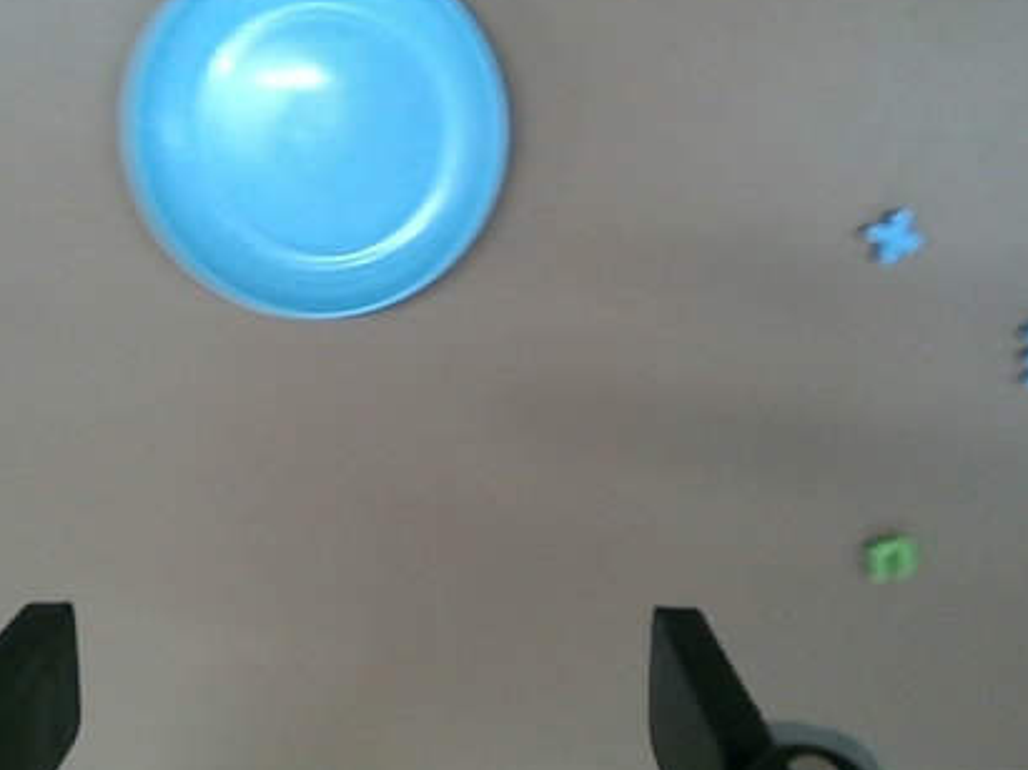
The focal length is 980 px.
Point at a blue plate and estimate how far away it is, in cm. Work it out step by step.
Pixel: (317, 126)
Edges: (121, 129), (510, 129)
Size in the image = 510 - 121 = 389 px
Actual size: about 20.5 cm
Distance = focal length * actual size / size in the image = 980 * 20.5 / 389 = 51.6 cm
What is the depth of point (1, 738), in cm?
12.4
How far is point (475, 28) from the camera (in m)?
0.50
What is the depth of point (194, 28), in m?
0.51
